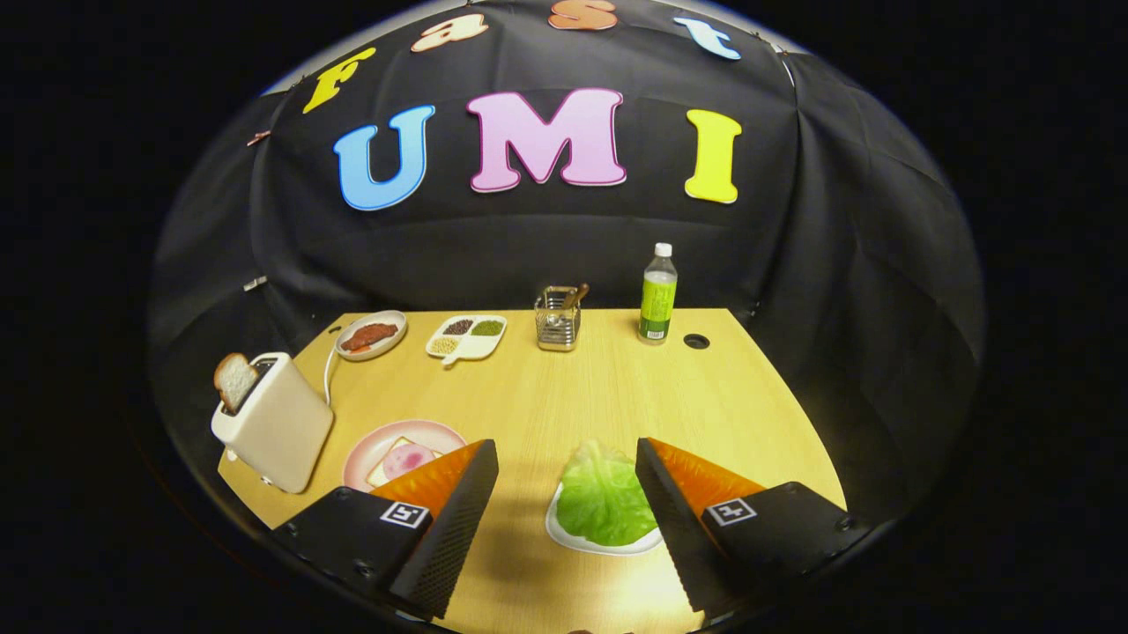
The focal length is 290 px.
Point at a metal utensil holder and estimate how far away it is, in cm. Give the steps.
Location: (558, 319)
Edges: (535, 318), (580, 318)
Apparent span = 580 - 535 = 45 px
Real span: about 8.5 cm
Depth = focal length * real span / apparent span = 290 * 8.5 / 45 = 54.8 cm
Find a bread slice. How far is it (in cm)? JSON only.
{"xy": [384, 471], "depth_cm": 26.7}
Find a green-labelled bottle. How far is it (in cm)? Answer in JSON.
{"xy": [656, 295], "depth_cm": 49.4}
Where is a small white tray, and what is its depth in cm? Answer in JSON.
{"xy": [564, 534], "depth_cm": 22.0}
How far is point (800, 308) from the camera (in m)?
0.66
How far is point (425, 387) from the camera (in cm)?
46.6
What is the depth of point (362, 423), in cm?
36.6
